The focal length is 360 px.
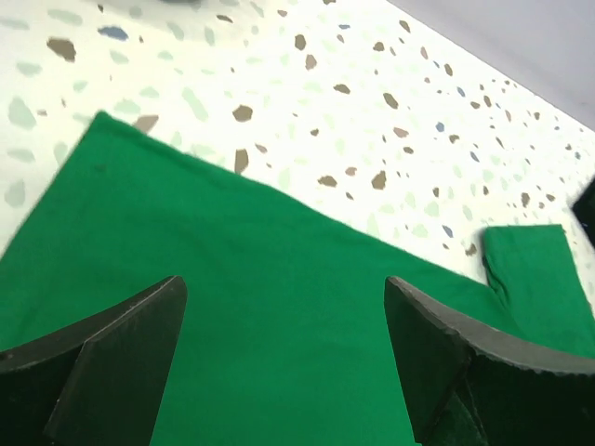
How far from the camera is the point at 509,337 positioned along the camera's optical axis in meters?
0.085

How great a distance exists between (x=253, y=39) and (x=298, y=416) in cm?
31.3

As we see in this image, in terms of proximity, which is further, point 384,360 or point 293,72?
point 293,72

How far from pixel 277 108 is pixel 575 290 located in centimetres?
41.4

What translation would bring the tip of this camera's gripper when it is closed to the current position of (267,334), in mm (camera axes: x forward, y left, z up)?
(103, 17, -51)

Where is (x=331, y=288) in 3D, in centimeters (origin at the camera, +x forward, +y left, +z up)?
(28.5, -2.2, -4.9)

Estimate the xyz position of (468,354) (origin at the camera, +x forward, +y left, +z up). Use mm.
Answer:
(76, -35, -27)

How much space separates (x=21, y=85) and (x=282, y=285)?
0.216 metres

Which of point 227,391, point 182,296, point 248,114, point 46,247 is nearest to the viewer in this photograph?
point 182,296

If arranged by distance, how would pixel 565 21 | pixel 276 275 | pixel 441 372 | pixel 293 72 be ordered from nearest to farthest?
pixel 441 372 < pixel 276 275 < pixel 293 72 < pixel 565 21

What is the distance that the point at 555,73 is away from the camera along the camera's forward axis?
54.5cm

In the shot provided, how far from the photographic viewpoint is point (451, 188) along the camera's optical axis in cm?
38.9

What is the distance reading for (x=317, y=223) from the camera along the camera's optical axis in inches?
11.70

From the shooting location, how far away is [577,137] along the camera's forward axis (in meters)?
0.565

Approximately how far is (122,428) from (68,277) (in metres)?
0.146

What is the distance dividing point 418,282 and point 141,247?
0.232 meters

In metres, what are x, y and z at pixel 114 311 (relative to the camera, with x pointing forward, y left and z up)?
(0.103, 0.054, -0.025)

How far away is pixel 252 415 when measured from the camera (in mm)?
231

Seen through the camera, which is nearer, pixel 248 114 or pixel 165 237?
pixel 165 237

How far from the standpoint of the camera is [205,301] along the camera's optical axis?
0.239 meters

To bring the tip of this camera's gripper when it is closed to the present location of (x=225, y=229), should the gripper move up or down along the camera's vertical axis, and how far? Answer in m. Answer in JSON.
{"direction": "up", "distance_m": 0.022}

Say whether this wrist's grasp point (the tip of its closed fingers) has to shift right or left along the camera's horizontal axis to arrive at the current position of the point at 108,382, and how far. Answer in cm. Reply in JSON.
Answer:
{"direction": "left", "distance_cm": 4.0}

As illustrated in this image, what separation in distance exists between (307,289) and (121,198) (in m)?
0.144

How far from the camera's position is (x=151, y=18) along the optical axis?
0.286 metres

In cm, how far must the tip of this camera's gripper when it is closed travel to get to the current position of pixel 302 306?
12.6

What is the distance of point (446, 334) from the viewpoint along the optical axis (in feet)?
0.285
